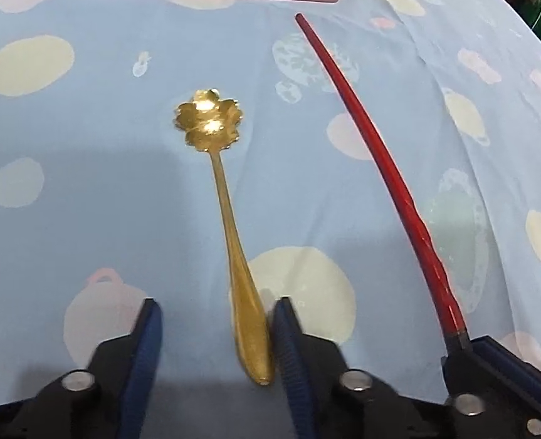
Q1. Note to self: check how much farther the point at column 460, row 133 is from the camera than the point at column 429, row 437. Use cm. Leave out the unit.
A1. 13.5

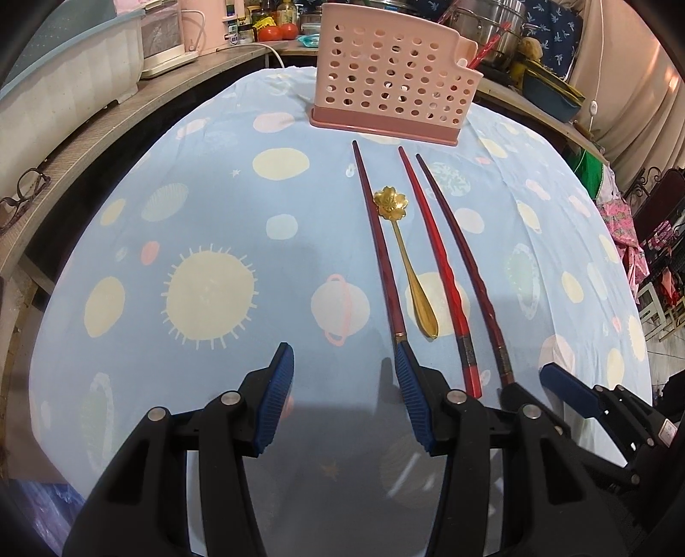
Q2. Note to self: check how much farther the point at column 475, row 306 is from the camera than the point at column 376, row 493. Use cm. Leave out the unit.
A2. 6.2

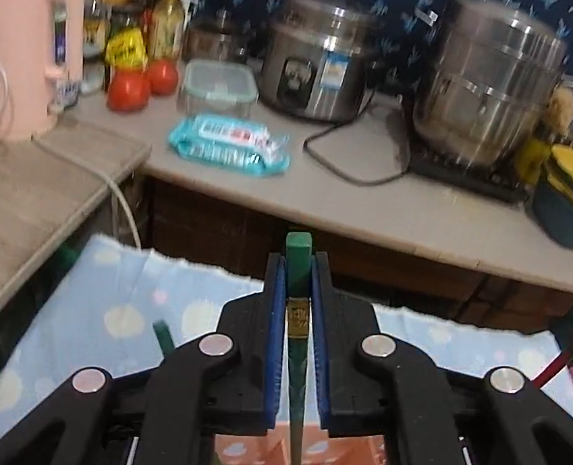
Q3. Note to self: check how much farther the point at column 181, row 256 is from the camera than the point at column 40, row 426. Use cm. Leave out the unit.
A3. 83.4

